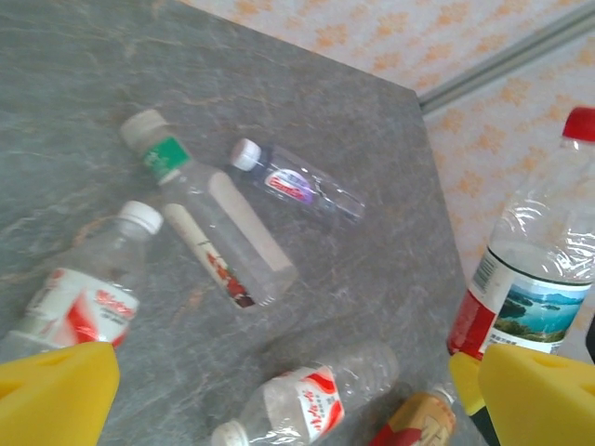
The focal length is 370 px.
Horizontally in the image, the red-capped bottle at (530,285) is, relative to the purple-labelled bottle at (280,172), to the right.
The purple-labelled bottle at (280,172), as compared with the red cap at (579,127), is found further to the left in the image.
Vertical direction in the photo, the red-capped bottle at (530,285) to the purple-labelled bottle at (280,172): up.
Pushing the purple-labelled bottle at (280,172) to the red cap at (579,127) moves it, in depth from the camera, closer
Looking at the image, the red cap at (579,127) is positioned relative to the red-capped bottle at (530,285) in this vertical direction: up.
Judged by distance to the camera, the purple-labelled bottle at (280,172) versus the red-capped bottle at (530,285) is farther.
